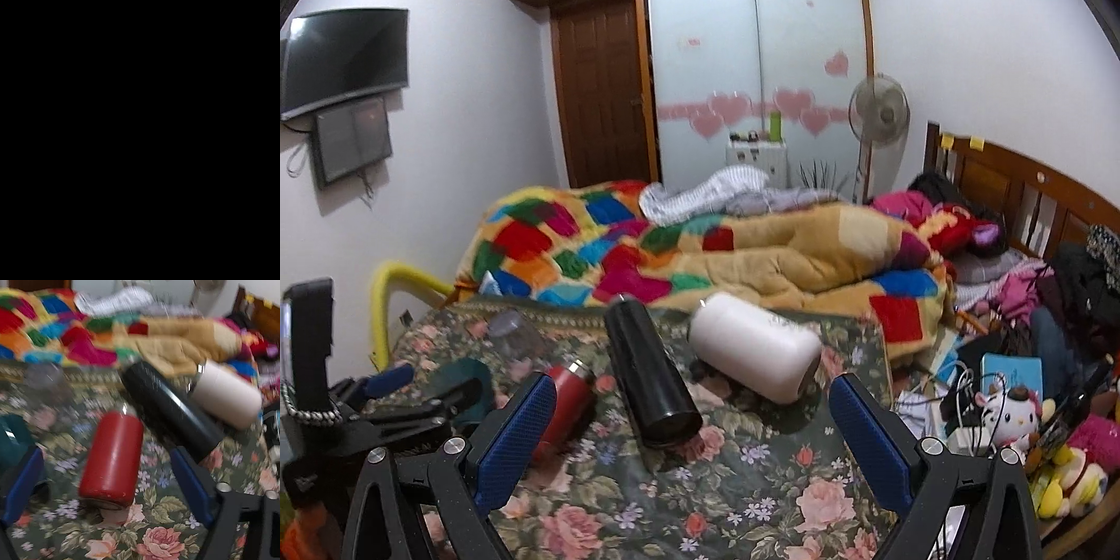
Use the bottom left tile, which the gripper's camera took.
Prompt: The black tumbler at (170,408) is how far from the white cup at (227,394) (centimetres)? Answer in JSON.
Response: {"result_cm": 10.9}

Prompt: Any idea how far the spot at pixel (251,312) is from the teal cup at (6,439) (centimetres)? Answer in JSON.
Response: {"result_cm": 167.2}

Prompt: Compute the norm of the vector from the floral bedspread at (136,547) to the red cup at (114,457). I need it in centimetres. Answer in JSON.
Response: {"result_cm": 11.0}

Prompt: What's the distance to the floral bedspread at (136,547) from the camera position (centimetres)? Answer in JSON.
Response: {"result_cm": 17.5}

